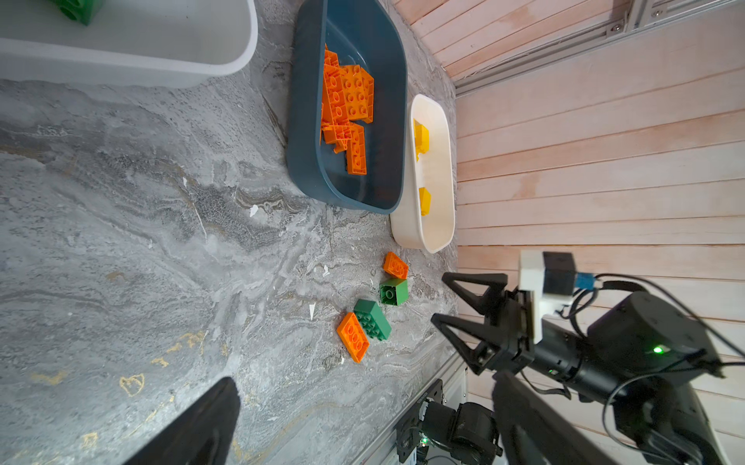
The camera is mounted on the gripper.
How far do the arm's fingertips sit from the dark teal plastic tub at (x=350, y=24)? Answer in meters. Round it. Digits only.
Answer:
0.41
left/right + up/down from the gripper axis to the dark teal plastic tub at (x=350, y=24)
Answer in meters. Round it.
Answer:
0.01 left and 0.17 up
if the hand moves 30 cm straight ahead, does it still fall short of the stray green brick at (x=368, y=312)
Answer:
No
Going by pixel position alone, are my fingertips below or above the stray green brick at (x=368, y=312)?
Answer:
Below
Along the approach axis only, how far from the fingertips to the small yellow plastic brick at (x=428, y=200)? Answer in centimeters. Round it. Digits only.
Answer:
42
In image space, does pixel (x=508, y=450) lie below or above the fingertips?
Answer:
Below
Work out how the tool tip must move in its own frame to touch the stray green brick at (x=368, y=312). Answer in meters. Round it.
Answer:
0.01 right, 0.16 down and 0.22 forward
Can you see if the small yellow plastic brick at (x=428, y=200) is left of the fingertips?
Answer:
No
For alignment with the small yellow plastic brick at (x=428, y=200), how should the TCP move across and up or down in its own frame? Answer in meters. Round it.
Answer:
0.13 right and 0.08 down
